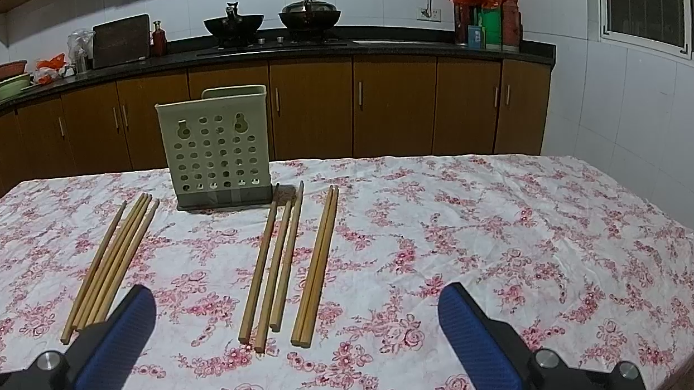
Operator: I need the width of the perforated grey holder.
Robot: 5.0 in
Operator: Checking: how far is the like wooden chopstick at (270, 220) from my camera right now?
Robot: 15.7 in
Operator: distance from camera to the perforated grey holder?
Robot: 15.7 in
